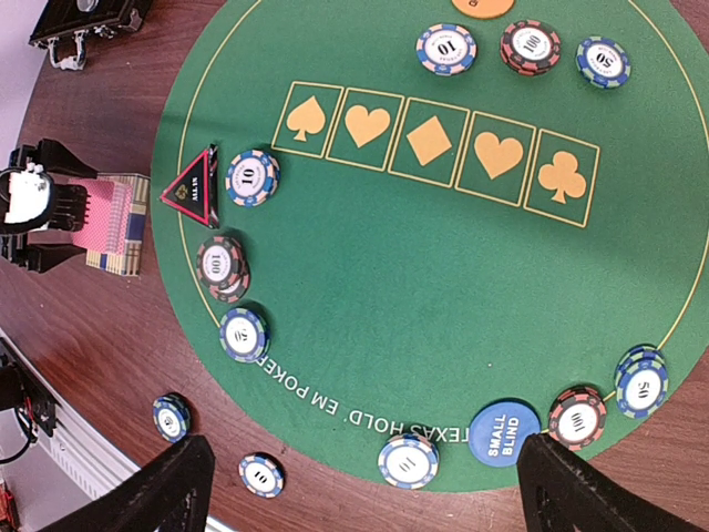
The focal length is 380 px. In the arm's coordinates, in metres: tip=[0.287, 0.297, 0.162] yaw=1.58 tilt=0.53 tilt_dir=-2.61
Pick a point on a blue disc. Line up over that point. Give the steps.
Blue disc: at (503, 426)
Going straight down, the gripper lands at: (430, 356)
Error right in the image ≈ 0.050 m
Error up in the image ≈ -0.047 m
Image right, in the arm's axes = (cos(yaw), sin(yaw)) = (cos(1.58), sin(1.58)) = (-0.009, 1.000)
Image up, in the arm's axes = (-sin(yaw), cos(yaw)) = (-1.000, -0.009)
Move = error right × image right + error up × image up = 0.050 × (-0.009, 1.000) + (-0.047) × (-1.000, -0.009) = (0.047, 0.050) m
Goal = tip + move = (0.287, 0.297) + (0.047, 0.050) = (0.334, 0.347) m
Distance to move = √(0.047² + 0.050²) = 0.069 m
Lined up already (within 0.02 m)? 0.069 ≥ 0.02, so no
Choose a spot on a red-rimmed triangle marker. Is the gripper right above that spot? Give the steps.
Red-rimmed triangle marker: at (191, 194)
Going straight down, the gripper lands at: (430, 356)
Error right in the image ≈ -0.178 m
Error up in the image ≈ 0.119 m
Image right, in the arm's axes = (cos(yaw), sin(yaw)) = (cos(1.58), sin(1.58)) = (-0.009, 1.000)
Image up, in the arm's axes = (-sin(yaw), cos(yaw)) = (-1.000, -0.009)
Move = error right × image right + error up × image up = -0.178 × (-0.009, 1.000) + 0.119 × (-1.000, -0.009) = (-0.117, -0.179) m
Goal = tip + move = (0.287, 0.297) + (-0.117, -0.179) = (0.170, 0.118) m
Distance to move = √((-0.117)² + (-0.179)²) = 0.214 m
Lined up (within 0.02 m)? 0.214 ≥ 0.02, so no
